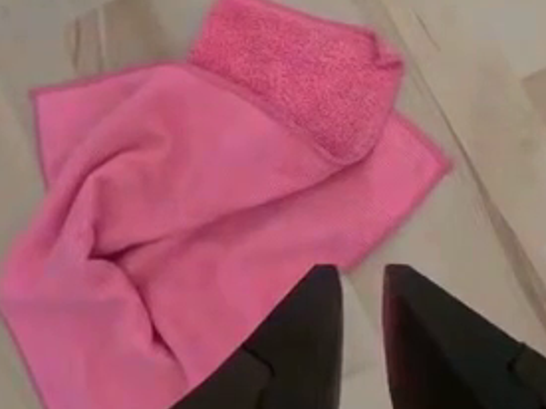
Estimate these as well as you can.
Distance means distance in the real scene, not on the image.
what is distance between point (179, 237) and point (122, 233)
3.2 centimeters
Estimate depth: point (147, 340).
36.3 centimeters
Estimate the camera's range to point (122, 233).
36.8 centimeters
